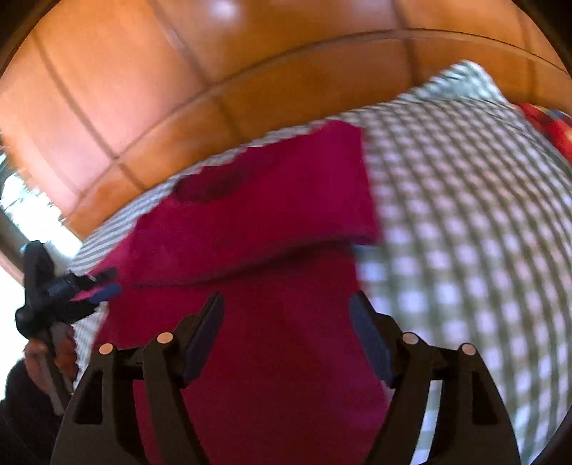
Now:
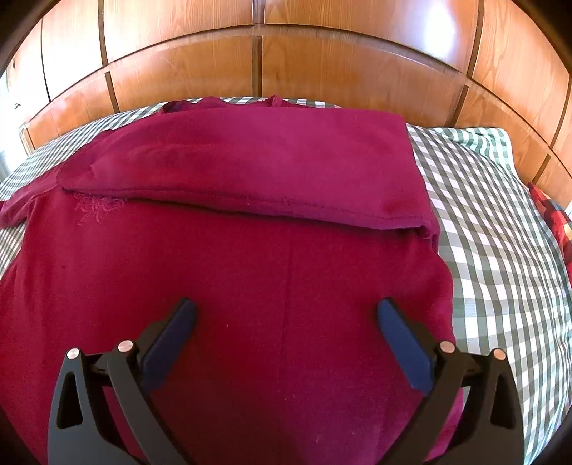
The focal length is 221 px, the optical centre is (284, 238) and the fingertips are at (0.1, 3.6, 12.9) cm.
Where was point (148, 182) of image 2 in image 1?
[178, 264]
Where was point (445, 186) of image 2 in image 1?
[407, 162]
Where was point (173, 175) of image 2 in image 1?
[193, 250]
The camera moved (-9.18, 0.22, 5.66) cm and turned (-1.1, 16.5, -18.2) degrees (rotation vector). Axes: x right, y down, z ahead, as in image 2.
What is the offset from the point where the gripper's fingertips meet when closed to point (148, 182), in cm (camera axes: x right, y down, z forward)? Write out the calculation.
In image 1: (178, 264)
Lens distortion: large, but it mostly cancels out here
Without the rotation = (178, 264) rotated by (1.1, -16.5, 18.2) degrees = (82, 212)
Parallax in x = 82 - 148 = -66 px
Pixels from centre = 82 - 284 = -202 px
Depth = (focal length × move right - pixels from centre × move ahead) / parallax = (221 × (-9.18) - (-202) × 5.66) / (-66) = (-2028.78 - (-1143.32)) / (-66) = -885.46 / (-66) = 13.4 cm
Right of the camera ≈ -9.9 cm
Down from the camera ≈ -4.1 cm
Offset = (right, down, depth) - fingertips = (-9.9, -4.1, 13.4) - (0.1, 3.6, 12.9) = (-10.0, -7.7, 0.5) cm
Would the fingertips close on that exact spot? no
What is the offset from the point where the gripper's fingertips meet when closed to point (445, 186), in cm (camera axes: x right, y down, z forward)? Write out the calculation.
In image 1: (407, 162)
Lens distortion: too large to triangulate
Estimated depth ≈ 20.1 cm
Right of the camera ≈ 18.7 cm
Down from the camera ≈ -6.0 cm
Offset = (right, down, depth) - fingertips = (18.7, -6.0, 20.1) - (0.1, 3.6, 12.9) = (18.6, -9.6, 7.2) cm
Would the fingertips close on that exact spot? no
